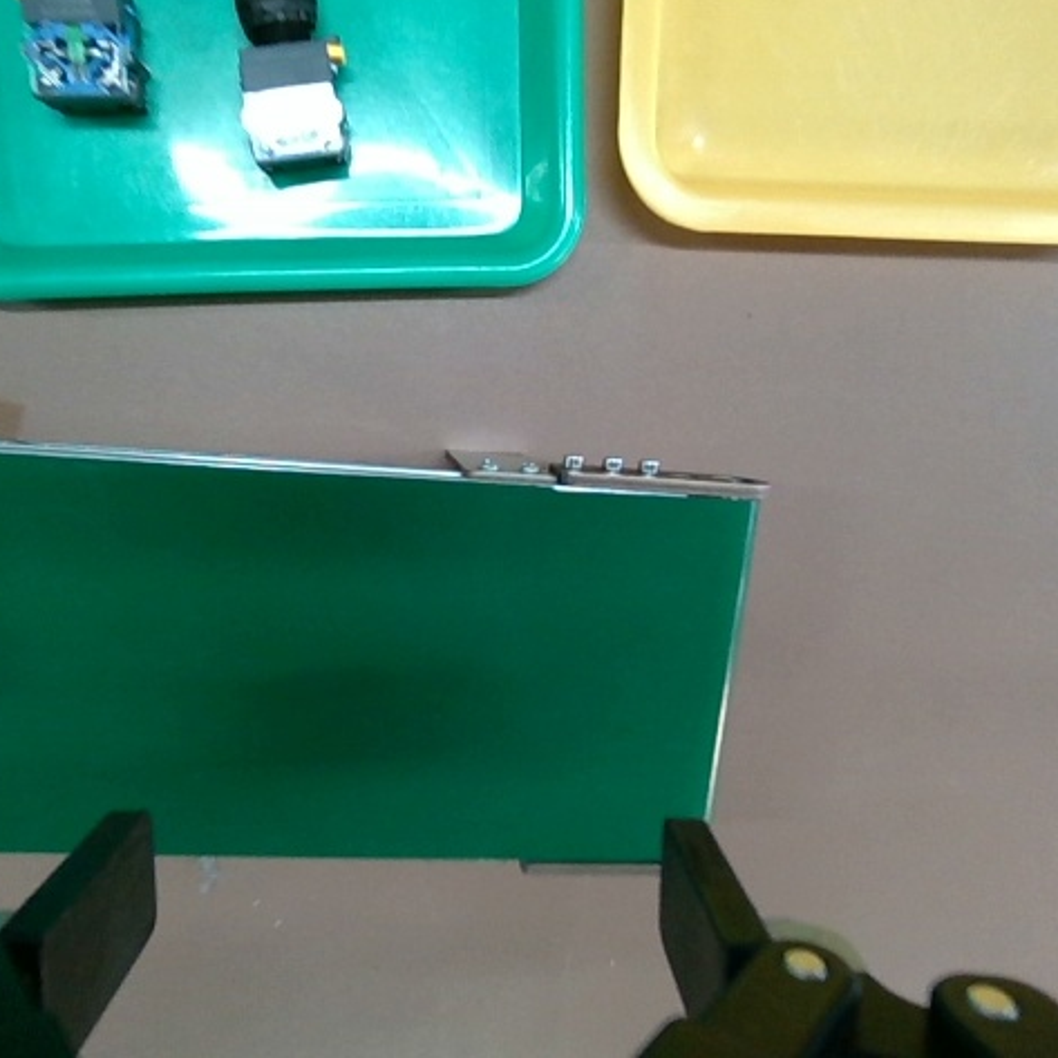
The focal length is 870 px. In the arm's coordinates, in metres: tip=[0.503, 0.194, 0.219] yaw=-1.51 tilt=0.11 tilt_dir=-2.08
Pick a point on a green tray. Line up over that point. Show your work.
Green tray: pixel (32, 202)
Spot straight below the gripper: (400, 618)
Error right in the picture ≈ -0.138 m
Error up in the picture ≈ 0.155 m
Picture right, in the arm's axes = (cos(yaw), sin(yaw)) = (cos(-1.51), sin(-1.51)) = (0.061, -0.998)
Picture up, in the arm's axes = (-sin(yaw), cos(yaw)) = (0.998, 0.061)
Move = error right × picture right + error up × picture up = -0.138 × (0.061, -0.998) + 0.155 × (0.998, 0.061) = (0.146, 0.147) m
New position = tip + move = (0.503, 0.194) + (0.146, 0.147) = (0.649, 0.341) m
Length of the move = √(0.146² + 0.147²) = 0.207 m
Already lined up (within 0.02 m)? 0.207 ≥ 0.02, so no
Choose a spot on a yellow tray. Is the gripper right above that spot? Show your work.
Yellow tray: pixel (951, 112)
Spot straight below the gripper: (400, 618)
Error right in the picture ≈ 0.238 m
Error up in the picture ≈ 0.194 m
Picture right, in the arm's axes = (cos(yaw), sin(yaw)) = (cos(-1.51), sin(-1.51)) = (0.061, -0.998)
Picture up, in the arm's axes = (-sin(yaw), cos(yaw)) = (0.998, 0.061)
Move = error right × picture right + error up × picture up = 0.238 × (0.061, -0.998) + 0.194 × (0.998, 0.061) = (0.208, -0.226) m
New position = tip + move = (0.503, 0.194) + (0.208, -0.226) = (0.711, -0.032) m
Length of the move = √(0.208² + (-0.226)²) = 0.307 m
Lined up (within 0.02 m)? 0.307 ≥ 0.02, so no
